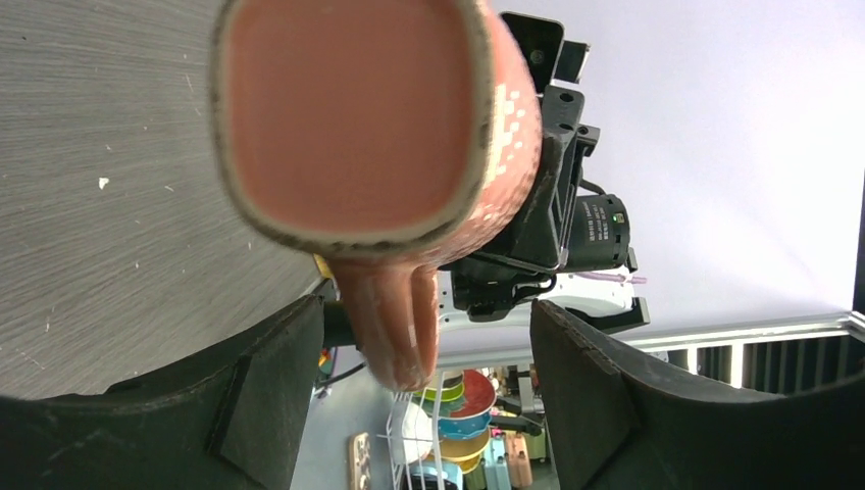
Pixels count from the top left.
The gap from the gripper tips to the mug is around 8.7 centimeters.
